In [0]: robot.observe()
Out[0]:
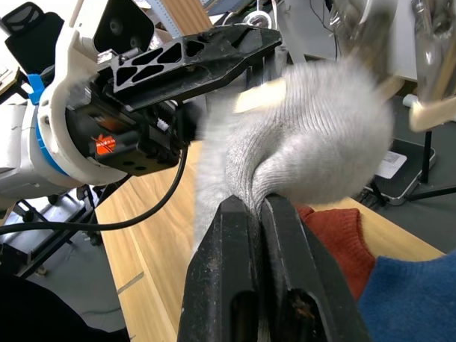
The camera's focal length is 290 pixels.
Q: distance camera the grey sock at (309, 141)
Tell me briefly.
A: Somewhere near 95mm.
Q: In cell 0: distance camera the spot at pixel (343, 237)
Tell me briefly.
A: Around 269mm.
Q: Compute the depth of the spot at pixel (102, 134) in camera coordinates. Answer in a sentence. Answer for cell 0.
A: It's about 137mm away.
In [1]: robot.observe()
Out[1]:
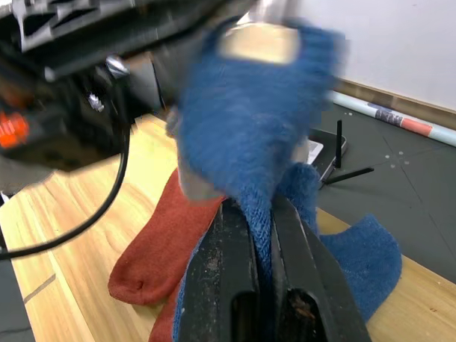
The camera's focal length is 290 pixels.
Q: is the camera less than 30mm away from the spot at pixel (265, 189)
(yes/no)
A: No
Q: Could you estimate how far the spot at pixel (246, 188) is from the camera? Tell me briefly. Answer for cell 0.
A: Estimated at 90mm.
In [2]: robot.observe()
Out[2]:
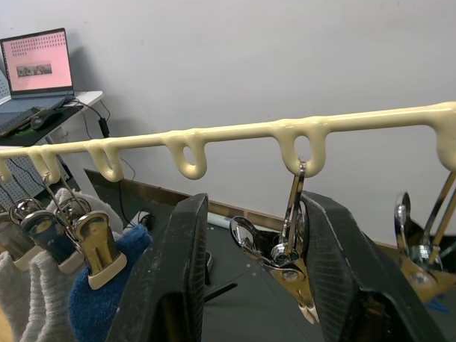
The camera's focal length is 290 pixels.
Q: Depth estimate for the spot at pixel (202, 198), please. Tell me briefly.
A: 92mm or so.
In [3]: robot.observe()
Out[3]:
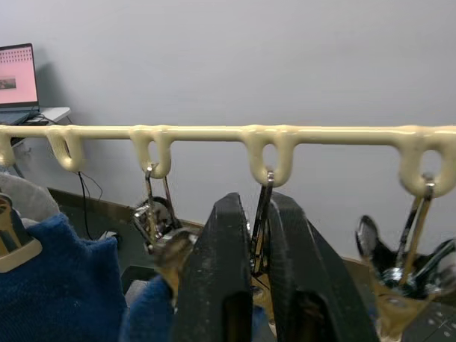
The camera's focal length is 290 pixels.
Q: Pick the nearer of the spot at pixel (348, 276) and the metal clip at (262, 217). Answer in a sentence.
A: The spot at pixel (348, 276) is closer.
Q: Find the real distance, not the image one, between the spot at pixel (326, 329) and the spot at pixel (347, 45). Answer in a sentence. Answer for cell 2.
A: It's about 717mm.
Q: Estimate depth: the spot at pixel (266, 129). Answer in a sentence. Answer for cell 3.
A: That's 95mm.
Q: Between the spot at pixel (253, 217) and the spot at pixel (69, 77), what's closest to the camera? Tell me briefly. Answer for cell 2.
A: Going with the spot at pixel (69, 77).
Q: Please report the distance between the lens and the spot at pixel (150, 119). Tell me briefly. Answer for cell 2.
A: Roughly 1084mm.
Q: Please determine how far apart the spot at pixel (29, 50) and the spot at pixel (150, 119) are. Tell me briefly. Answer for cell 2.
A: Roughly 477mm in a straight line.
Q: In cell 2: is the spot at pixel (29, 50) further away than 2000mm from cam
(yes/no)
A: No
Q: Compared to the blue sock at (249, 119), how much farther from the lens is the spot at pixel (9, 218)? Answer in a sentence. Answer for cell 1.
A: The spot at pixel (9, 218) is farther by 342mm.
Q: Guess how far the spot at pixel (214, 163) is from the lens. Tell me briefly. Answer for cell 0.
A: 111mm or so.
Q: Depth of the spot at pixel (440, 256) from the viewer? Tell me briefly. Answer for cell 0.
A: Depth: 223mm.
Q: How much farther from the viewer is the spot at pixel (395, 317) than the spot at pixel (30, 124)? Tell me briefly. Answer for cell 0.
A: by 52mm
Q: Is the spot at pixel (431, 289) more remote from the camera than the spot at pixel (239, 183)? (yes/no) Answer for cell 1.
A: Yes
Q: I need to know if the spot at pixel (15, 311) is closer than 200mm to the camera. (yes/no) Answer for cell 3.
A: Yes
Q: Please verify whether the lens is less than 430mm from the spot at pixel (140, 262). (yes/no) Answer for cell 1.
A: Yes
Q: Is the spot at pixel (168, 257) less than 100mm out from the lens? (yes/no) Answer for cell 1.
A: No
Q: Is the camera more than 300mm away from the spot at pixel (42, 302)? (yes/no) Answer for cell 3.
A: No
